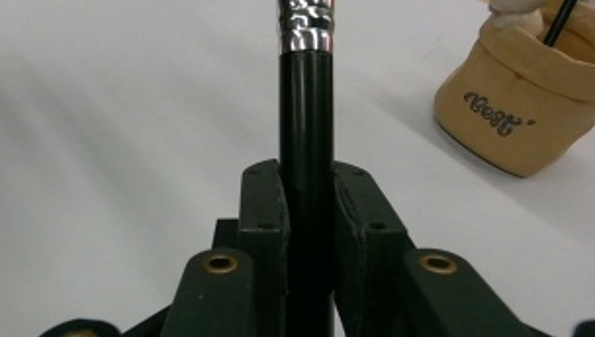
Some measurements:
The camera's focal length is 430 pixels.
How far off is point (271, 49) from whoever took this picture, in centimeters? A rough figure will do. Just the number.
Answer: 32
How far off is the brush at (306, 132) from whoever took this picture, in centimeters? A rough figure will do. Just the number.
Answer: 8
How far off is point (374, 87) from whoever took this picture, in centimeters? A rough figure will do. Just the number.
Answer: 30
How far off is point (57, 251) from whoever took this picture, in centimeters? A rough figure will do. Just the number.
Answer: 18
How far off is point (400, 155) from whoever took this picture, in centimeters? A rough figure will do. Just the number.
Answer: 26
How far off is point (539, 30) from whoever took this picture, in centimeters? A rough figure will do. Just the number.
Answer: 22
